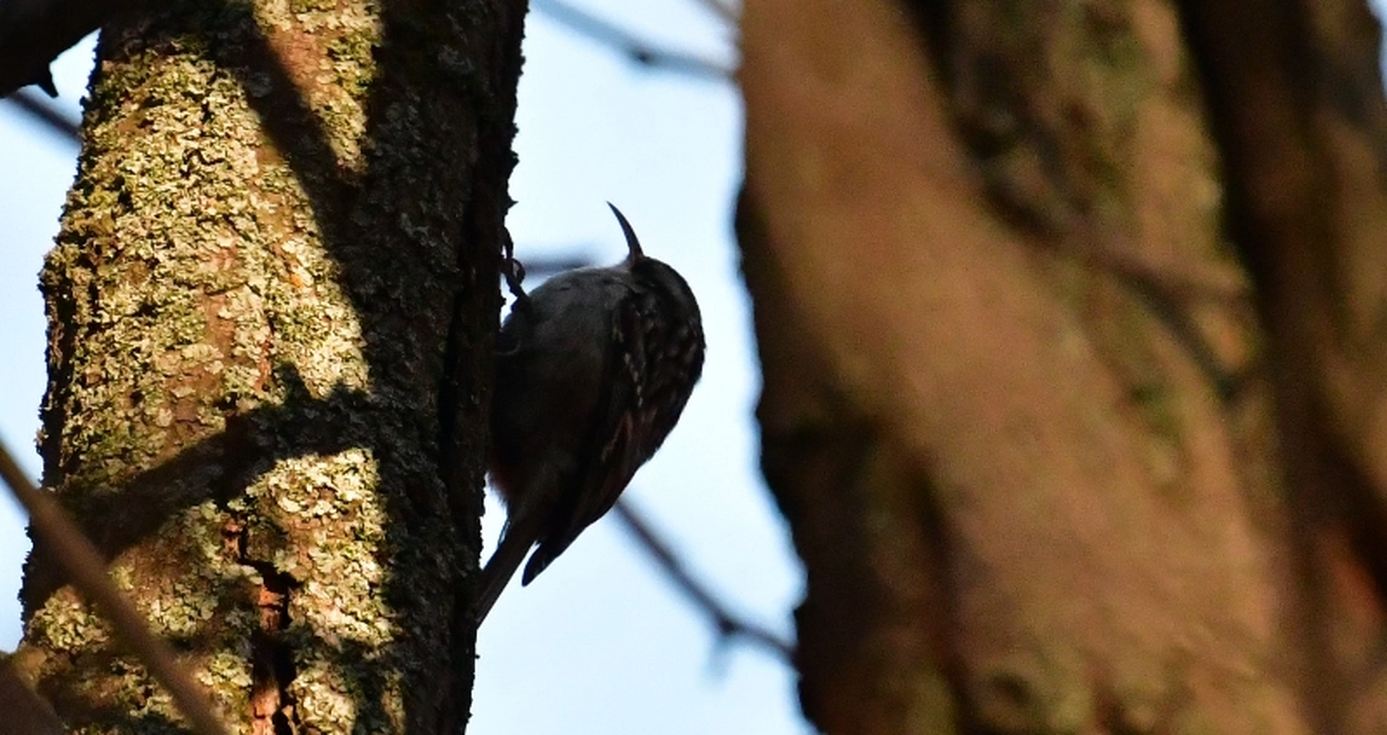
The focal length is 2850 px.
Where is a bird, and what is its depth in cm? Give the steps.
Position in the image: (585, 401)
Endpoints: (484, 619), (647, 255)
Size in pixels = sqrt((647 - 484)^2 + (619 - 255)^2) = 399 px
Real size: about 10.5 cm
Depth = focal length * real size / size in pixels = 2850 * 10.5 / 399 = 75.0 cm
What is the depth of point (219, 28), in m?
0.536
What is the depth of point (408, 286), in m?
0.534
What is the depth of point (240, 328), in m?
0.513
